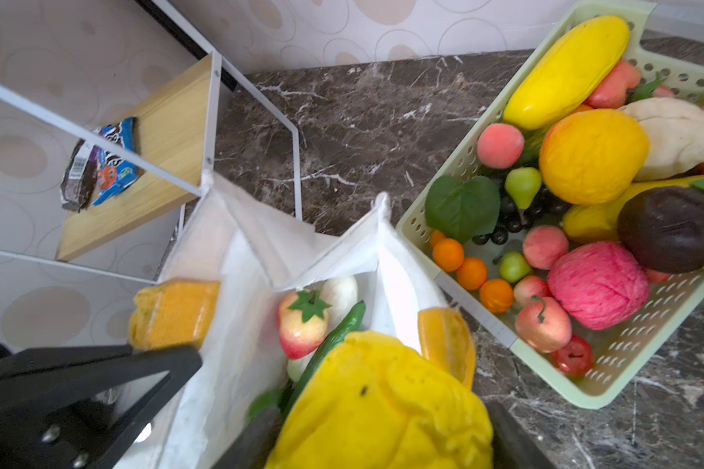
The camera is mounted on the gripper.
**Question:** Tell me how the hand must move, in its own frame, to be at the pale white vegetable located at x=686, y=134. Measure in cm.
**Answer:** right: 24.4 centimeters, then up: 6.2 centimeters, then forward: 18.2 centimeters

**Question:** How far is the peach located at x=500, y=143 from my fingertips in cm?
**Answer:** 26.1 centimeters

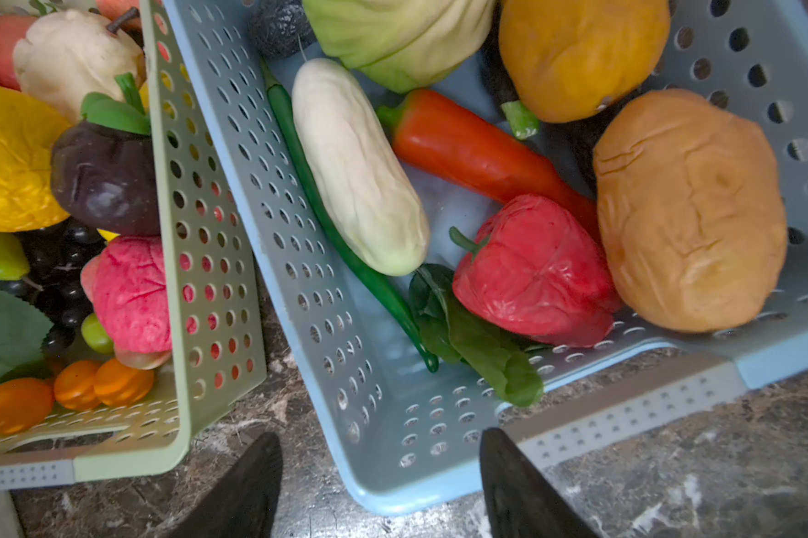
**Question:** Tell me how the hand must move, in its own frame, to be at the long white vegetable located at x=368, y=195. Measure in cm.
**Answer:** left: 0.5 centimeters, then up: 4.9 centimeters, then forward: 9.6 centimeters

**Question:** How far is the blue basket located at x=404, y=419 from my fingertips in cm?
**Answer:** 7.5 centimeters

